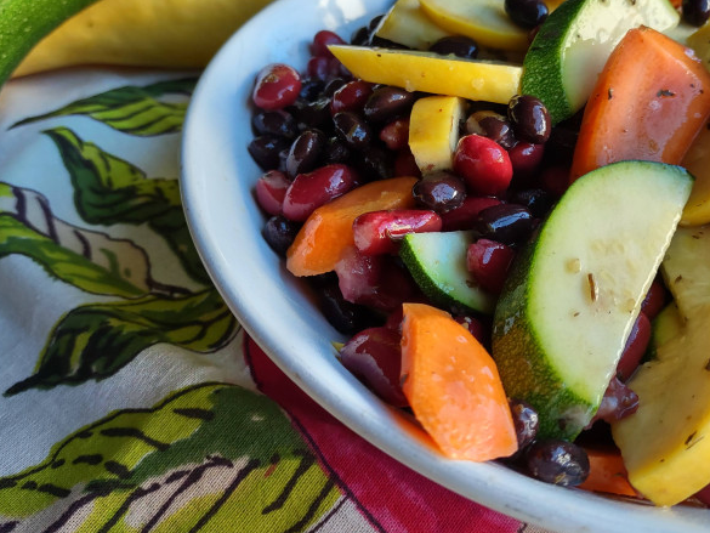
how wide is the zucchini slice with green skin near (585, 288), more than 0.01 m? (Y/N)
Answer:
Y
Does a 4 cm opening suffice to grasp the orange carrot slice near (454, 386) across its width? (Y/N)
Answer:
Y
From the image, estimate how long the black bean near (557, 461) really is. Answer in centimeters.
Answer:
1
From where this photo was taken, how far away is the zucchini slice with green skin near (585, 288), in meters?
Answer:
0.20
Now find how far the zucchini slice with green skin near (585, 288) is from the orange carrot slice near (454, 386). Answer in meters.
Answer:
0.03
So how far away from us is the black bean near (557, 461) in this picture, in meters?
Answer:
0.18
